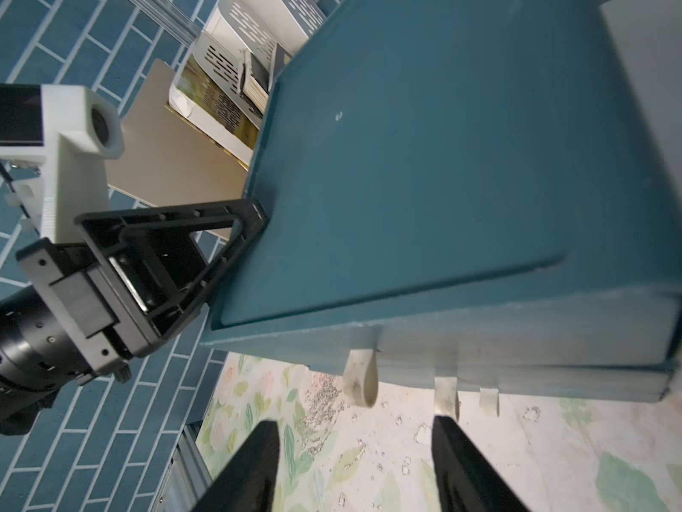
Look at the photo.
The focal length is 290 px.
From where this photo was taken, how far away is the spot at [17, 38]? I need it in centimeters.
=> Somewhere near 47.2 cm.
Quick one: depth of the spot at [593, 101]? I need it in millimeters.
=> The camera is 60 mm from the spot at [593, 101].
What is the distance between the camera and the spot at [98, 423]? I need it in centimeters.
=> I'd estimate 55.8 cm.
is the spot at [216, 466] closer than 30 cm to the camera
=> no
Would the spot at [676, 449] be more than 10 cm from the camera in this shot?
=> yes
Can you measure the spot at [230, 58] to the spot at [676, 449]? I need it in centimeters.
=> Estimated: 68.9 cm.
